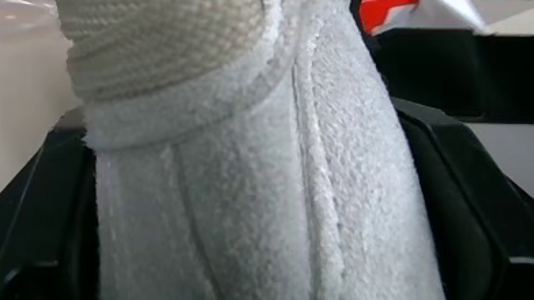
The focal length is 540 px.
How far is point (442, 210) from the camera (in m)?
0.066
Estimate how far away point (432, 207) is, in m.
0.068
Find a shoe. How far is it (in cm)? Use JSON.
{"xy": [230, 167], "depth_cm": 5.6}
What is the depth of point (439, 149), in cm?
7.1
